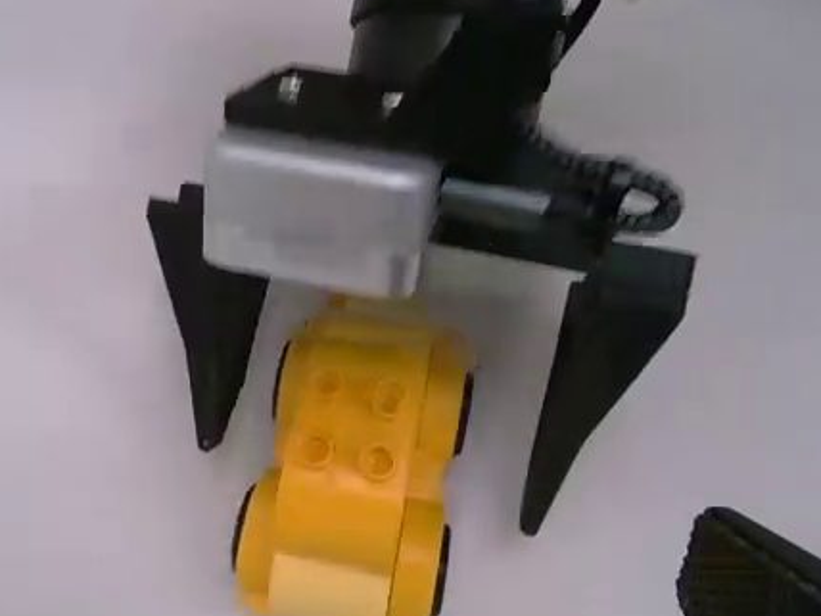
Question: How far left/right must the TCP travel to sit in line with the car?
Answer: right by 0.5 cm

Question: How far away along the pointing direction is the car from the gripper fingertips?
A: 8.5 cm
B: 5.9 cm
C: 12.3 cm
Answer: A

